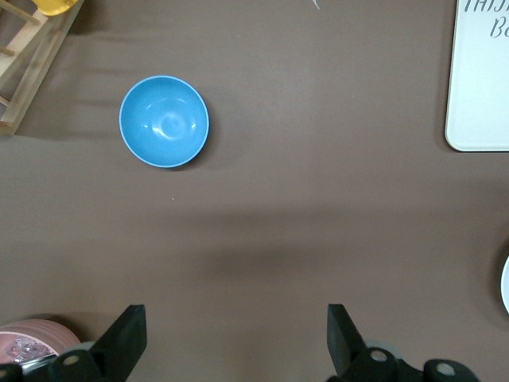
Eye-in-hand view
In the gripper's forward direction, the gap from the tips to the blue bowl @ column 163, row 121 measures 34.6 centimetres.
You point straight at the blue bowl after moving 14.2 centimetres left and 15.0 centimetres up.
